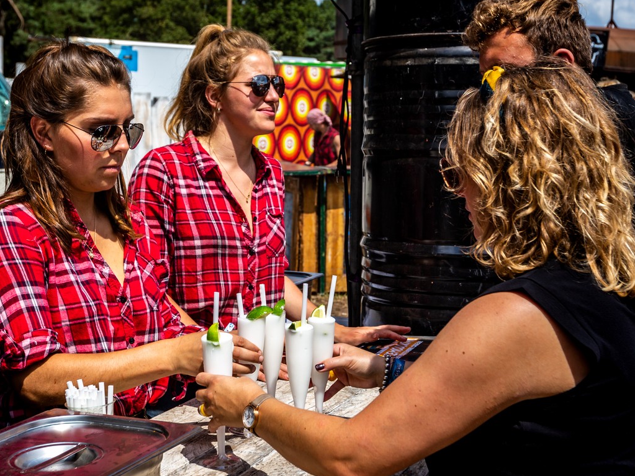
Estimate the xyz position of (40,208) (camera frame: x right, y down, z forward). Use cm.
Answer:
(-76, -8, 208)

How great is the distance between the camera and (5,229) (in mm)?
1974

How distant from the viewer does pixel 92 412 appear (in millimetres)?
1773

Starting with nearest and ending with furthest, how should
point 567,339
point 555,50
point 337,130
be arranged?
point 567,339, point 555,50, point 337,130

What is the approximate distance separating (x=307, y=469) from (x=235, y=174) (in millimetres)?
1614

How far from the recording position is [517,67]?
1.65 m

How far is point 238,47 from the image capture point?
10.1 feet

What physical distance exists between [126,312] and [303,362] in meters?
0.57

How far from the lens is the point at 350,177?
376 centimetres

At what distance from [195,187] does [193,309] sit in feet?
1.50

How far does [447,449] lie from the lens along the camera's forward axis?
156cm

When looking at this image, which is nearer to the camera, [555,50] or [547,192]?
[547,192]

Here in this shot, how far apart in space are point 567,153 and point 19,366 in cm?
139

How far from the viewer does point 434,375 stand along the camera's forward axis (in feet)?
4.68

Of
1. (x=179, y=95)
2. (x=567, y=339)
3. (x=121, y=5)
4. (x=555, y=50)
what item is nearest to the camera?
(x=567, y=339)

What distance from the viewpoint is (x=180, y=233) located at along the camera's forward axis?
9.17ft

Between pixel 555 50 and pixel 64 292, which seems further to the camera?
pixel 555 50

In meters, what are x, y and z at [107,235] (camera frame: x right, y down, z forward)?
(-0.65, -0.01, 2.35)

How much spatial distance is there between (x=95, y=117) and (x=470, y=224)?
156 cm

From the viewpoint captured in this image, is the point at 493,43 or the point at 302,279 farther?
the point at 302,279

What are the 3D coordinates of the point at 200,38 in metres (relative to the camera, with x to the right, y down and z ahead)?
(-0.50, -0.85, 3.21)

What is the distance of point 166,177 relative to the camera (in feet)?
9.25

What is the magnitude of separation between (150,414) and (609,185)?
1.46 m
